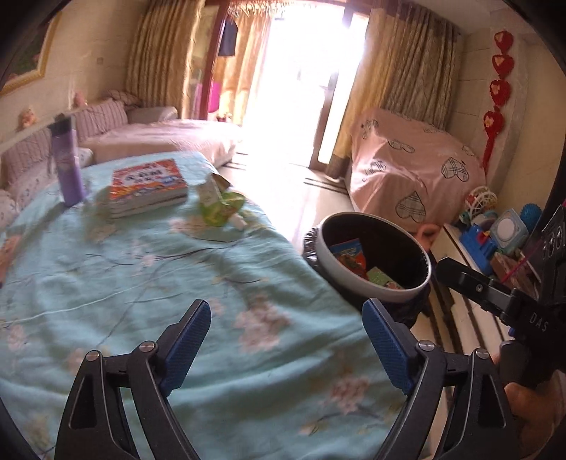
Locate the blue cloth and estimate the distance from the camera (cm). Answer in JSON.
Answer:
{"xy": [141, 283], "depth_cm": 22.3}

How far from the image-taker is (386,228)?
1.298 ft

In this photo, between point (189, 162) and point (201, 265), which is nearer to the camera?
point (201, 265)

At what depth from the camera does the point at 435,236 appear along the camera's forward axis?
1.14m

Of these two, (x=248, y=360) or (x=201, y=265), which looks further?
(x=201, y=265)

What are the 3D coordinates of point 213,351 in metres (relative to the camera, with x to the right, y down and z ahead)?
(-0.070, 0.103, 0.182)

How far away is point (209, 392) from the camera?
14.6 cm

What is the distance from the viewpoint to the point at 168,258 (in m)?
0.26

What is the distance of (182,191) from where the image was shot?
370 millimetres

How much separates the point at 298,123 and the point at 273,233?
3.28 m

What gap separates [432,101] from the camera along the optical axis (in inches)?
54.22

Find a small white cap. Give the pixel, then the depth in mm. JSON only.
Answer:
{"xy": [238, 222], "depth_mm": 335}

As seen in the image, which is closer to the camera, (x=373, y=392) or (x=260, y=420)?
(x=260, y=420)

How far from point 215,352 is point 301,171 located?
7.015 ft

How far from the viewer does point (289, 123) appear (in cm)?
305.3

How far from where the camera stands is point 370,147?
140.8 centimetres

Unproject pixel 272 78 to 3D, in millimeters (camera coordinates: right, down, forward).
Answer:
(-208, -2605, 2725)

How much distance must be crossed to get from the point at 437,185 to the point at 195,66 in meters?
2.65

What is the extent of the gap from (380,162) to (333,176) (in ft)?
2.89
